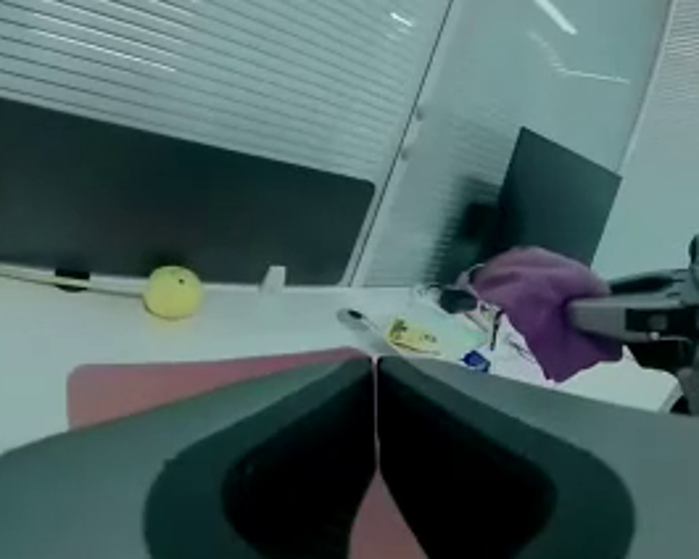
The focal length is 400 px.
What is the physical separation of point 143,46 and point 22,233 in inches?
12.60

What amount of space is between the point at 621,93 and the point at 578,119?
33.8cm

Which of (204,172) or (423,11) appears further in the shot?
(423,11)

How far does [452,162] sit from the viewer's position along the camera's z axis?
894 millimetres

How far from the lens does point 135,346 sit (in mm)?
514

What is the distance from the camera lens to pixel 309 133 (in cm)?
67.1

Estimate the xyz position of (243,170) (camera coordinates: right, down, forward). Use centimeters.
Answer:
(-17.0, -16.8, 60.6)

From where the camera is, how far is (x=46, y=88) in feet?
1.405

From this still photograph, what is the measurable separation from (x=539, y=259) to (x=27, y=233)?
654 mm

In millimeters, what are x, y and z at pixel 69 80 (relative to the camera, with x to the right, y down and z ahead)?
(-392, -248, 440)

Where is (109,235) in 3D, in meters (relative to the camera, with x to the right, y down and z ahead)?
(-0.360, -0.050, 0.557)

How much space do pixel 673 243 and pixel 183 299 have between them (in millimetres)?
1731

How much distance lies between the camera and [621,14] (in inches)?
39.37

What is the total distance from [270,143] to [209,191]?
0.439 feet

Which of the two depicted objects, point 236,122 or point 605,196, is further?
point 605,196

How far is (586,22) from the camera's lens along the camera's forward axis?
0.922m

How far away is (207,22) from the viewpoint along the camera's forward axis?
0.487m

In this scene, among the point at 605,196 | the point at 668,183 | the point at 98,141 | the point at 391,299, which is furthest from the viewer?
the point at 668,183

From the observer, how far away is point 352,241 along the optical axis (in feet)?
2.648

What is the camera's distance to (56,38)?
15.74 inches

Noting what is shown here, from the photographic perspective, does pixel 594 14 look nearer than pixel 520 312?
No

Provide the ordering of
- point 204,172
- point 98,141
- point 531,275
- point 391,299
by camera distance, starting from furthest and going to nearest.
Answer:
point 391,299 → point 204,172 → point 98,141 → point 531,275

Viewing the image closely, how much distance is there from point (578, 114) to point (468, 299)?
2.564 ft
